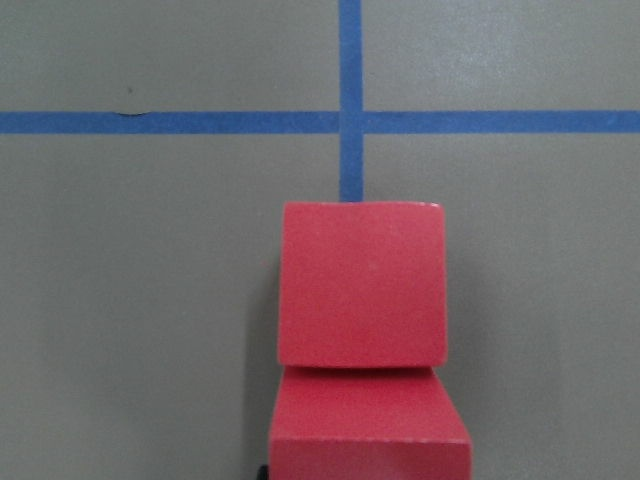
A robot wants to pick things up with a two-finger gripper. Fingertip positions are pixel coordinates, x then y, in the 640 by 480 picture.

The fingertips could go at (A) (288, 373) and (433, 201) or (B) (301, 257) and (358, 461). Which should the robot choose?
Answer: A

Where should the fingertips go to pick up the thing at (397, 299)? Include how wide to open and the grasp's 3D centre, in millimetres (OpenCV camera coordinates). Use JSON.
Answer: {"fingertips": [[259, 285], [457, 285]], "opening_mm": 75, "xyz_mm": [14, 18, 174]}

